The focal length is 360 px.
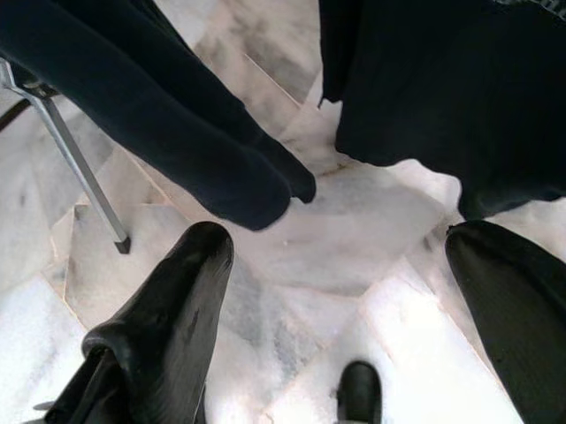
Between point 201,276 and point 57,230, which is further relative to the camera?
point 57,230

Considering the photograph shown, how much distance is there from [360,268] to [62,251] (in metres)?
0.646

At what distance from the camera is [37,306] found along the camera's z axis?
77.4 cm

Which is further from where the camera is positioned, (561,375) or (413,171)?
(413,171)

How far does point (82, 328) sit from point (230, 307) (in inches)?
12.84

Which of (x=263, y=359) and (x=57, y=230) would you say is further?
(x=57, y=230)

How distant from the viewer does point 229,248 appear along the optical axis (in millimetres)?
102

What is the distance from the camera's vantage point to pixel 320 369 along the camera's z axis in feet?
2.052

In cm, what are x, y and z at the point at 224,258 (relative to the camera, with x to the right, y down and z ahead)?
(-1.5, 1.3, 9.5)

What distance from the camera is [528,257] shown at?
0.074 m

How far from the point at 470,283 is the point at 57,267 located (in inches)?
35.04

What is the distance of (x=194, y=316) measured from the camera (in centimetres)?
7.1

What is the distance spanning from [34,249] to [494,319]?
3.130 feet

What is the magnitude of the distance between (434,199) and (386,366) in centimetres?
30.8

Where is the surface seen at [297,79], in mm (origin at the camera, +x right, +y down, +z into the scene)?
(32, -279, 777)

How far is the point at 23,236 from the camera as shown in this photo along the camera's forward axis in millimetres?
823

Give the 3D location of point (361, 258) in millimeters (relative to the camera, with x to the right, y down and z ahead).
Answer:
(144, 93, 657)

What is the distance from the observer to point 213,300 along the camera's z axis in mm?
85

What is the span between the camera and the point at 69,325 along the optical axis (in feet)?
2.453

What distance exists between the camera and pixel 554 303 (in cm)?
6.4

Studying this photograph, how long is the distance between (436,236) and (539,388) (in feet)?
2.018

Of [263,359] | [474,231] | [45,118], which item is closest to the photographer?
[474,231]

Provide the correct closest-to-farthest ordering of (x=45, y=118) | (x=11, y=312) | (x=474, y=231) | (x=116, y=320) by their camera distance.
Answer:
(x=116, y=320) < (x=474, y=231) < (x=45, y=118) < (x=11, y=312)
